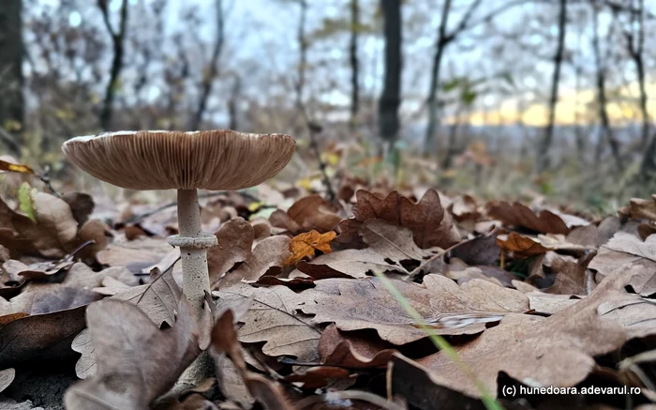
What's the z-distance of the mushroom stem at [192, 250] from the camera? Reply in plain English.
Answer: I'd estimate 325 millimetres.
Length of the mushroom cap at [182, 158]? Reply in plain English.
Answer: 113 millimetres or so.
